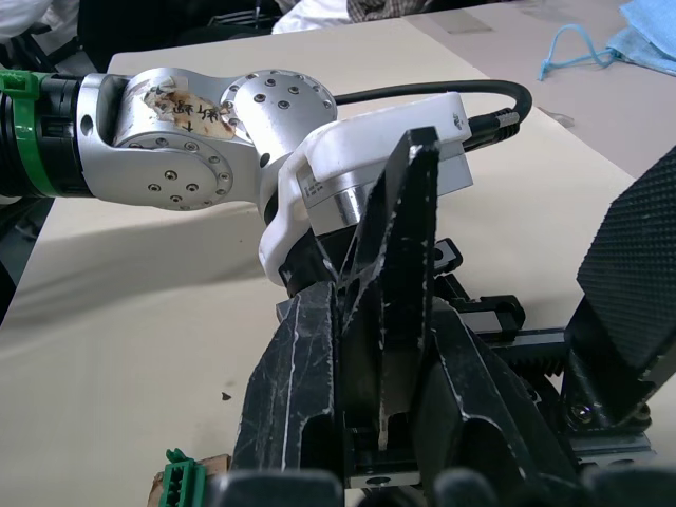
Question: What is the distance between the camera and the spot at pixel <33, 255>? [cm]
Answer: roughly 25.1 centimetres

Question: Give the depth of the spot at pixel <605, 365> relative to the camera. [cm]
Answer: roughly 8.8 centimetres

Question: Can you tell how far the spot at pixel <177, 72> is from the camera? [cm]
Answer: roughly 19.9 centimetres

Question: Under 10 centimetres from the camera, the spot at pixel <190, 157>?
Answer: no

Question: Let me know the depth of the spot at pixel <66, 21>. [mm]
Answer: roughly 1286 millimetres

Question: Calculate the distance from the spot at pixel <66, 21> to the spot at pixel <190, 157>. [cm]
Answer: roughly 152.3 centimetres

